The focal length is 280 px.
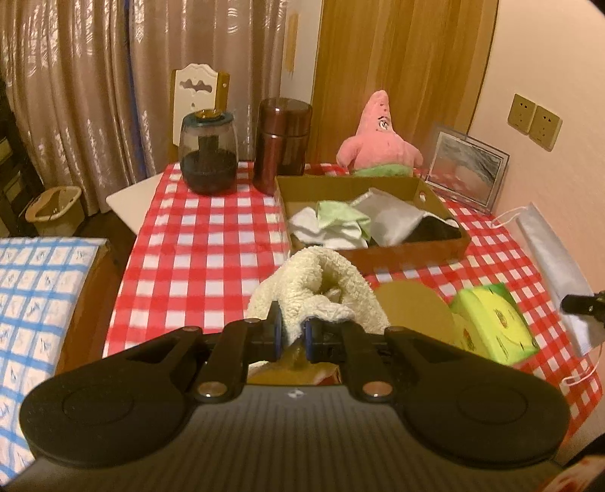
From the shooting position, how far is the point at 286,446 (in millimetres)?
43

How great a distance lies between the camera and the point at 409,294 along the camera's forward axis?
0.25 metres

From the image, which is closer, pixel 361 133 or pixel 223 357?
pixel 223 357

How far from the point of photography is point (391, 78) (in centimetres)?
58.7

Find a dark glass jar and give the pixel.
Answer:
[208, 155]

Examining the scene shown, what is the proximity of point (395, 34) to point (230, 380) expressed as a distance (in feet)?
2.40

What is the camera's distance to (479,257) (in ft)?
1.63

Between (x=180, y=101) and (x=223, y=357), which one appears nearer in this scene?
(x=223, y=357)

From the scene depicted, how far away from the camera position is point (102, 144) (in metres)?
1.32

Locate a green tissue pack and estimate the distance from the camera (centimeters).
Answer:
(495, 325), 27.8 centimeters

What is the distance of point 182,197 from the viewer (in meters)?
0.55

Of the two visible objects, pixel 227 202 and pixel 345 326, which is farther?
pixel 227 202

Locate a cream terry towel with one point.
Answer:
(321,287)

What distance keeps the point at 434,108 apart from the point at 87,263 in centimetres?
113.6

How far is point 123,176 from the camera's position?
1.49 meters

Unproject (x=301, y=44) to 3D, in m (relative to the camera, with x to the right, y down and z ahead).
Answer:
(0.018, -0.562, 0.671)

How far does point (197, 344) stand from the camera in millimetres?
83

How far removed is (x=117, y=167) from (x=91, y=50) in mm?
757

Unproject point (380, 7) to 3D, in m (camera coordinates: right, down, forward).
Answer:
(0.196, -0.530, 0.459)

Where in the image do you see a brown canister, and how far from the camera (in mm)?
(284, 139), 521 mm

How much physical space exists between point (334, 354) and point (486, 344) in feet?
0.96
